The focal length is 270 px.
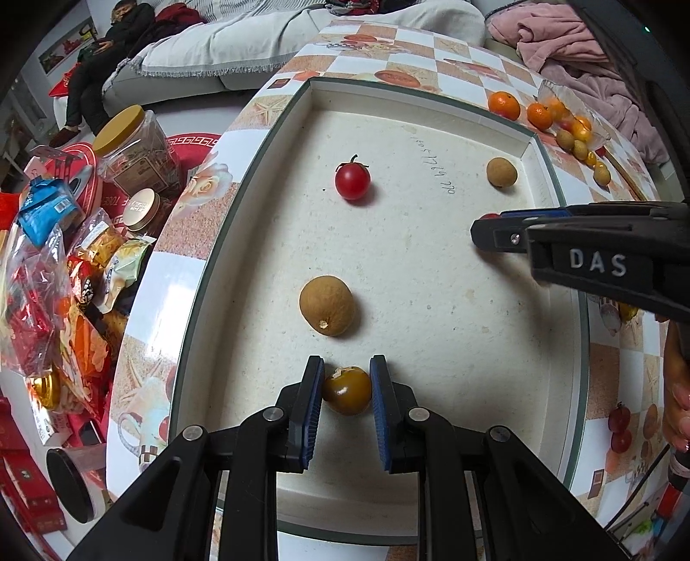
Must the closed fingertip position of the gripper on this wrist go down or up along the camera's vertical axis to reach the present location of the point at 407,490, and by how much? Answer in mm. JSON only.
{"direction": "down", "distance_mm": 69}

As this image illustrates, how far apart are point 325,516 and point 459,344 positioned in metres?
0.114

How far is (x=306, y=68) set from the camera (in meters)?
0.231

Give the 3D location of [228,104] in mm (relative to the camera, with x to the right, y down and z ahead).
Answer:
(-602, -962, 995)

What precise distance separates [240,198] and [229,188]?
5.7 cm

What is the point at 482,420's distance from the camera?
0.123 m

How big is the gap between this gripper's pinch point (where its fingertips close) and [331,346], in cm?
1.2

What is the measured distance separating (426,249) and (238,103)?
1378 mm

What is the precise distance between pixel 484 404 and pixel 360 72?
0.340 meters

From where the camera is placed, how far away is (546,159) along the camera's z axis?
6.04 inches

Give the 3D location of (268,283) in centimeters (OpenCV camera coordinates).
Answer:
(-4.4, -0.6, 14.4)

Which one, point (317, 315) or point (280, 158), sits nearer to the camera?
point (317, 315)

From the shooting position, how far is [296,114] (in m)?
0.167

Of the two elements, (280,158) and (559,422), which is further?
(280,158)

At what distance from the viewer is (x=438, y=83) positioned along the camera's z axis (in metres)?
0.231

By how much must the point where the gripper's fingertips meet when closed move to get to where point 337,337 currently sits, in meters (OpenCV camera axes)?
(-0.005, -0.013, 0.005)

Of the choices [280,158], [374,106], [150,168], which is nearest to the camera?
[280,158]

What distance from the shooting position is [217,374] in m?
0.127

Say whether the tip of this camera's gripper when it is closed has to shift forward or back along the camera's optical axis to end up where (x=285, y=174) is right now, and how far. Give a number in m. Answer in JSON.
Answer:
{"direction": "forward", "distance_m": 0.038}

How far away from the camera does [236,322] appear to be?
13.7 centimetres

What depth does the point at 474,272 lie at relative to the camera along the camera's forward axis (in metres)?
0.149

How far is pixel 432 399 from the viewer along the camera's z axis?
127mm

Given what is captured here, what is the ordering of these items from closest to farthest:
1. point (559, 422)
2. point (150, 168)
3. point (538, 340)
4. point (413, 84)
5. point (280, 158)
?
point (559, 422) < point (538, 340) < point (280, 158) < point (413, 84) < point (150, 168)

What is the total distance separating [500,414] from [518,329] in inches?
2.11

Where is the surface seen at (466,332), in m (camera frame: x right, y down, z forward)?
(0.067, 0.021, 0.138)

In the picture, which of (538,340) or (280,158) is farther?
(280,158)

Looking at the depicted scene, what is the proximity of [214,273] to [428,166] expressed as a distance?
162 millimetres
